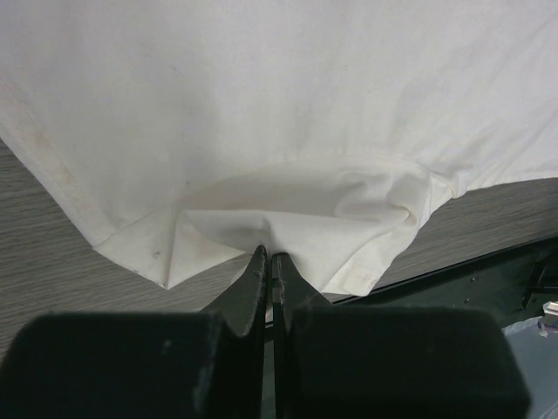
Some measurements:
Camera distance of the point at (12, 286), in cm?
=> 16.0 cm.
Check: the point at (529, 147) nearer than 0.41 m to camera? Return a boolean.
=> True
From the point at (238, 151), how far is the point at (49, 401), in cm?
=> 15.2 cm.
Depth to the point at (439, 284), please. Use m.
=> 0.305 m.
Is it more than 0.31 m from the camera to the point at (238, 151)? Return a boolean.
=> False
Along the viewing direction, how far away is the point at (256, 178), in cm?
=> 18.4 cm.
